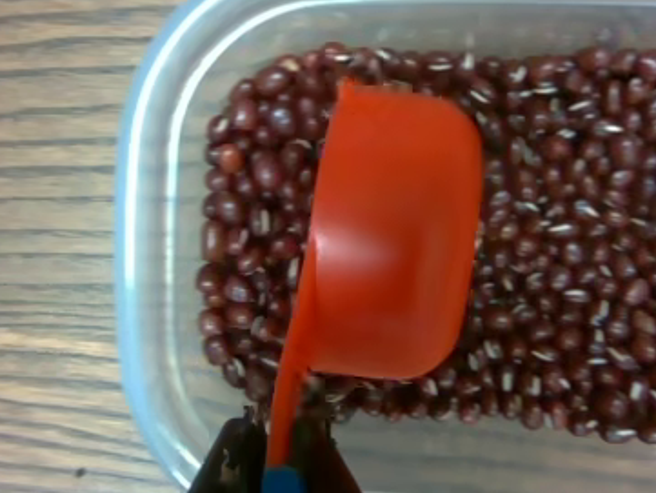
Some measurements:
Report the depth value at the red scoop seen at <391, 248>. 10.9cm.
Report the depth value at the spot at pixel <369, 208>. 10.9cm.
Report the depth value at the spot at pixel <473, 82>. 14.1cm.
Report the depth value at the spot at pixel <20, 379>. 18.5cm.
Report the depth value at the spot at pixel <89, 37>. 17.4cm.
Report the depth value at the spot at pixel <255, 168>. 13.7cm.
